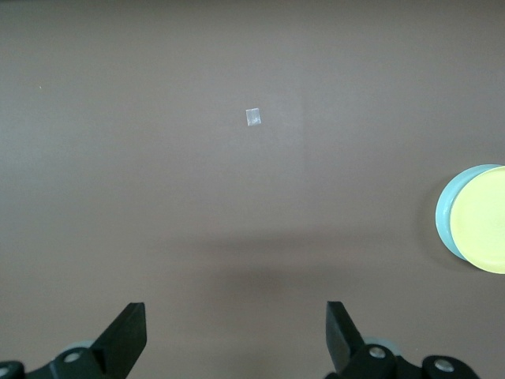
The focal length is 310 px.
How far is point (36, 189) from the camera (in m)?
0.61
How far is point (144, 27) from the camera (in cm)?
56.3
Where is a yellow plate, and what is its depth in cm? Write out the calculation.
Position in the image: (485, 226)
Endpoints: (477, 176), (477, 266)
Size in the image = 266 − 176 = 90 px
Actual size ≈ 15.3 cm
Distance from the camera = focal length × actual size ÷ size in the image = 310 × 15.3 ÷ 90 = 52.7 cm
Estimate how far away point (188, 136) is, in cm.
57.6
